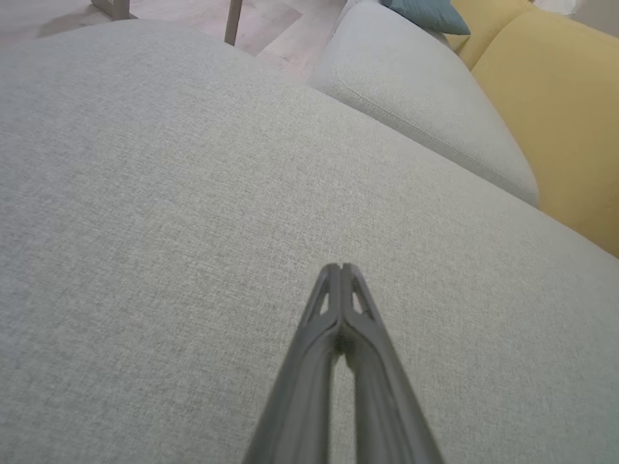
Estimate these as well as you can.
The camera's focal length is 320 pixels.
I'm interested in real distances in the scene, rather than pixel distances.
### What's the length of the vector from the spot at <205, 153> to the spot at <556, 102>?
Around 0.975 metres.

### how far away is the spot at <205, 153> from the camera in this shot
0.237 metres or so.

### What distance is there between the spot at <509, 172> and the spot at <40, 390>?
It's about 0.759 metres.

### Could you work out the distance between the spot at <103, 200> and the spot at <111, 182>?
It's about 0.015 metres.

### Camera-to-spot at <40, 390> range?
Its depth is about 0.127 metres.

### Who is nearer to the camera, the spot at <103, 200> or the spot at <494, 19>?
I'd say the spot at <103, 200>.

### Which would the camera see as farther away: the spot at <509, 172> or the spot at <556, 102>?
The spot at <556, 102> is deeper.

